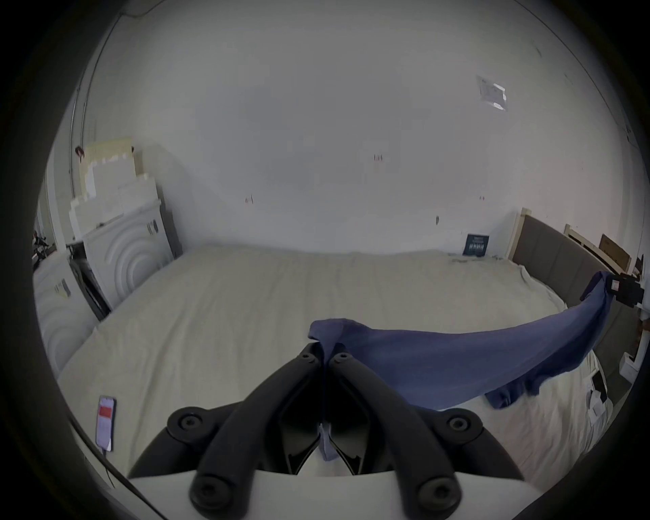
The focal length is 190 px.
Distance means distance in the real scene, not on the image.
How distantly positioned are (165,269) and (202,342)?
2.021ft

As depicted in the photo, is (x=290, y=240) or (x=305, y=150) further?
(x=290, y=240)

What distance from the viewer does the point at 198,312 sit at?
1.741ft

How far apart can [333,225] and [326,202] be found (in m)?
0.119

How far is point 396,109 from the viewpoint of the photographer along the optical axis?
0.649 meters

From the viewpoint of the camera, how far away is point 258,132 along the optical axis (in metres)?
0.755

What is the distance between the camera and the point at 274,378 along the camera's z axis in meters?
0.071

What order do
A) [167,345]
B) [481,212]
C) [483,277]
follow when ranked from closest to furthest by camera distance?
[167,345], [483,277], [481,212]

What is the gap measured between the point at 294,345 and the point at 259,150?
2.828ft

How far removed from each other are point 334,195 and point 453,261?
68.5 centimetres

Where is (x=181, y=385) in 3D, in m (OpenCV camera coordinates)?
(-0.341, 0.296, 0.305)

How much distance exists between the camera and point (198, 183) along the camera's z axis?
0.896 meters

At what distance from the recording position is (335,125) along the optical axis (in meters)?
0.722

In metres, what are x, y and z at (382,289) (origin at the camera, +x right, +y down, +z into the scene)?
(0.203, 0.104, 0.659)

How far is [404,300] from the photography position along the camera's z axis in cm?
60.2

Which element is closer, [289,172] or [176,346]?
[176,346]

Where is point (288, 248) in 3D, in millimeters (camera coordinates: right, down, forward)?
(-201, -68, 1039)

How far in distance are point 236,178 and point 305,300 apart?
0.736 metres

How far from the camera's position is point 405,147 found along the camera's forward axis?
733 mm

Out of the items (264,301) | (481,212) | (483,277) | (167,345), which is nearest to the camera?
(167,345)

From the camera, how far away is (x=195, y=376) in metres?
0.337

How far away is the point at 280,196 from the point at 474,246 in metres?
1.128

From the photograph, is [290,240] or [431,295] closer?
[431,295]
